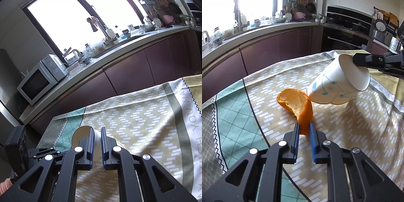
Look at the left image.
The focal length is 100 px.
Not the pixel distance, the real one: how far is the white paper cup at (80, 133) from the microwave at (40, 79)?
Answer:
Approximately 0.745 meters
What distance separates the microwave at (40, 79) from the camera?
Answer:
Approximately 0.661 meters
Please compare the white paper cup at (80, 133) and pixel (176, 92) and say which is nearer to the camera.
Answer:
The white paper cup at (80, 133)
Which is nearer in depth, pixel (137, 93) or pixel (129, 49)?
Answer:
Pixel (137, 93)
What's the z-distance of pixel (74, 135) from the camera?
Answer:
Approximately 0.138 meters
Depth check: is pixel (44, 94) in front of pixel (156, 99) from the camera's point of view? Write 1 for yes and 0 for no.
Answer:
0
